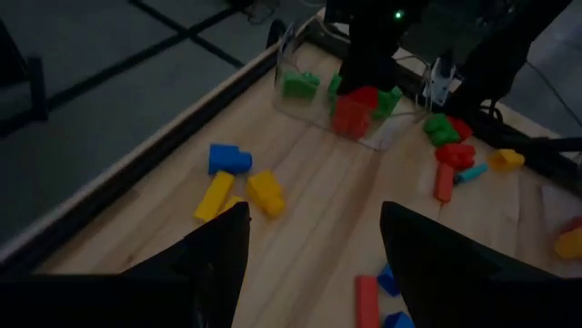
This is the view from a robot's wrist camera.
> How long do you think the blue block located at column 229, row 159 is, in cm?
about 5.6cm
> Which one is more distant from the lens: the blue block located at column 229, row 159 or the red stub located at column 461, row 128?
the red stub
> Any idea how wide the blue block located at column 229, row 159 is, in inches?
about 1.5in
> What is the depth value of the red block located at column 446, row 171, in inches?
about 20.3in
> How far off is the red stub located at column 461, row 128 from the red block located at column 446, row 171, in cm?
about 11.8cm
